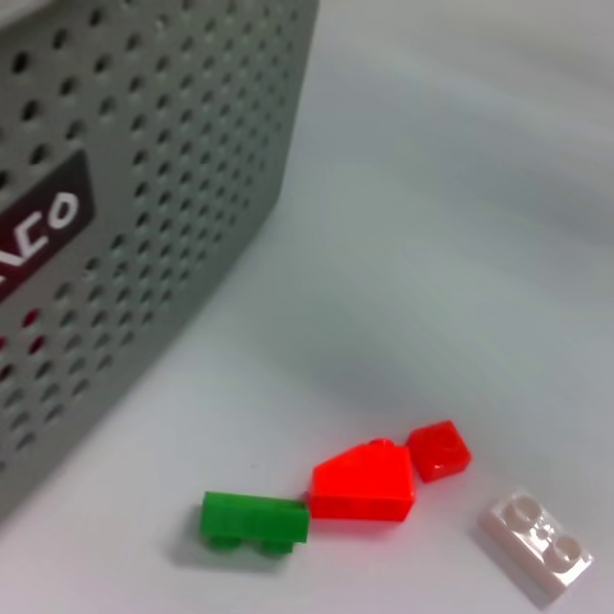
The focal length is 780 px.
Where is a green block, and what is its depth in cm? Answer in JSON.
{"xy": [255, 519], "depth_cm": 22.6}
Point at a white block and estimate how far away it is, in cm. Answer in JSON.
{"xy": [536, 546], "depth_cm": 23.8}
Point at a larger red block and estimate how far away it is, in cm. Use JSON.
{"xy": [363, 484], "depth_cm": 23.7}
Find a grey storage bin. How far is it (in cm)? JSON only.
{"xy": [96, 168], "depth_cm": 17.5}
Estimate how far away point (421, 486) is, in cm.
25.5
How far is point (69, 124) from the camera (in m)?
0.160
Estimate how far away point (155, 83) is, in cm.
18.2
